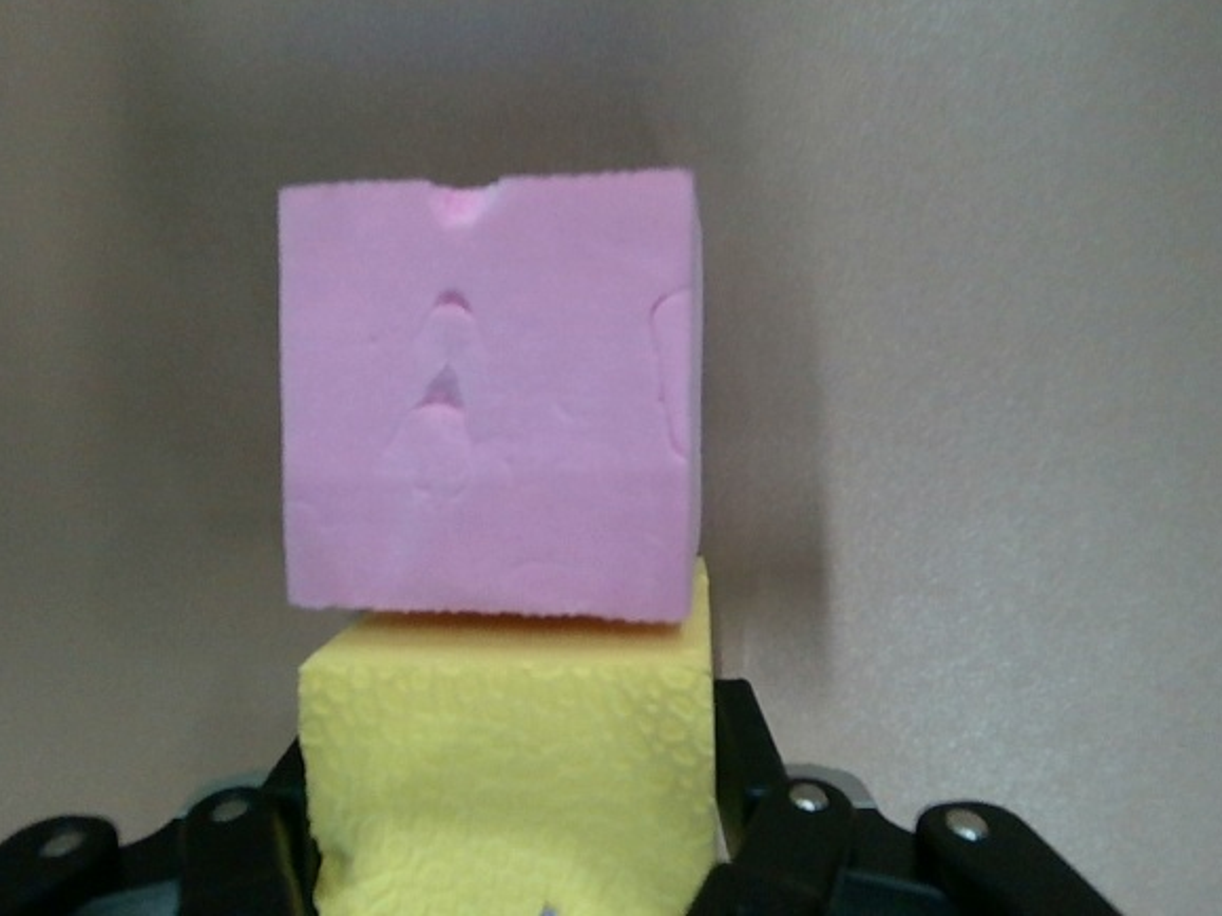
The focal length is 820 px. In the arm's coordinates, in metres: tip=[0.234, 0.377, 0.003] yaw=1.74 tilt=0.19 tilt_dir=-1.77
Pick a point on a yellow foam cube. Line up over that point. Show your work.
Yellow foam cube: pixel (511, 758)
Spot straight below the gripper: (542, 710)
Error right in the picture ≈ 0.009 m, ignoring height (the point only appears left of the landing spot because of the viewpoint)
Error up in the picture ≈ 0.015 m, ignoring height (the point only appears below the landing spot because of the viewpoint)
Picture right, in the arm's axes = (cos(yaw), sin(yaw)) = (cos(1.74), sin(1.74)) = (-0.168, 0.986)
Picture up, in the arm's axes = (-sin(yaw), cos(yaw)) = (-0.986, -0.168)
Move = error right * picture right + error up * picture up = 0.009 * (-0.168, 0.986) + 0.015 * (-0.986, -0.168) = (-0.016, 0.006) m
Target = tip + move = (0.234, 0.377) + (-0.016, 0.006) = (0.218, 0.383) m
Distance to move = sqrt((-0.016)^2 + 0.006^2) = 0.017 m
Lined up before the move (within 0.02 m)? 0.017 < 0.02, so yes
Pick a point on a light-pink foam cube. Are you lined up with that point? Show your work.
Light-pink foam cube: pixel (490, 399)
Spot straight below the gripper: (542, 710)
Error right in the picture ≈ 0.006 m, ignoring height (the point only appears left of the landing spot because of the viewpoint)
Error up in the picture ≈ 0.064 m
Picture right, in the arm's axes = (cos(yaw), sin(yaw)) = (cos(1.74), sin(1.74)) = (-0.168, 0.986)
Picture up, in the arm's axes = (-sin(yaw), cos(yaw)) = (-0.986, -0.168)
Move = error right * picture right + error up * picture up = 0.006 * (-0.168, 0.986) + 0.064 * (-0.986, -0.168) = (-0.064, -0.005) m
Target = tip + move = (0.234, 0.377) + (-0.064, -0.005) = (0.170, 0.372) m
Distance to move = sqrt((-0.064)^2 + (-0.005)^2) = 0.064 m
Lined up (within 0.02 m)? 0.064 >= 0.02, so no
